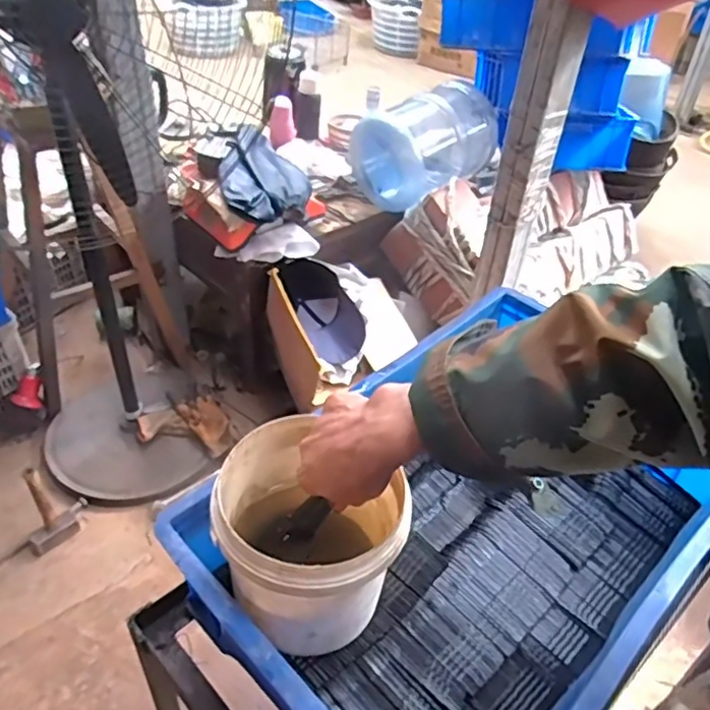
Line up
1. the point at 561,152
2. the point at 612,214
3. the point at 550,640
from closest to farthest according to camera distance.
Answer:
the point at 550,640, the point at 561,152, the point at 612,214

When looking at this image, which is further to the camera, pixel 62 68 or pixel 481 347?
pixel 62 68

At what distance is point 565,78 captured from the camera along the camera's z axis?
1.196 m

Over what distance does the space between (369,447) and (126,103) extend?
133.2 centimetres

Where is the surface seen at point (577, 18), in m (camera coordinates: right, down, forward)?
(0.408, -0.618, 1.129)

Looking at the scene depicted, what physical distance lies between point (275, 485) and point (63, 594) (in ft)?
3.284

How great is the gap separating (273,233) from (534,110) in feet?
2.387

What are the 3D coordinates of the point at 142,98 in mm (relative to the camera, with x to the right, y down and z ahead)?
(-505, -612, 1468)

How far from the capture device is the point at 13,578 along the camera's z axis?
52.86 inches

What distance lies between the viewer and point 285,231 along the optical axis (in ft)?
5.397

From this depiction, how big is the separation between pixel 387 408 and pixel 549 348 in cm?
12.1

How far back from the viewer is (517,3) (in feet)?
5.382

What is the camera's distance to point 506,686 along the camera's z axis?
0.563 metres

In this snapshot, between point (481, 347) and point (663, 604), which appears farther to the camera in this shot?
point (663, 604)

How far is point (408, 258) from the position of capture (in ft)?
6.141

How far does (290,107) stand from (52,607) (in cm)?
167.0

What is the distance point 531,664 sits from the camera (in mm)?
576

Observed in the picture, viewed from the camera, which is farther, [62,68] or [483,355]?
[62,68]

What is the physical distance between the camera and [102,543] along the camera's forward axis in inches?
55.95

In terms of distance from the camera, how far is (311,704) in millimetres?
424

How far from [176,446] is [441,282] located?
0.865 m

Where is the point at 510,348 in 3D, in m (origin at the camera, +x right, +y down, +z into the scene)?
(0.093, -0.004, 0.367)

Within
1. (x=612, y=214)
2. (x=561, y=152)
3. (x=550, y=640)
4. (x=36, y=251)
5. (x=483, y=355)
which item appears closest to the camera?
(x=483, y=355)
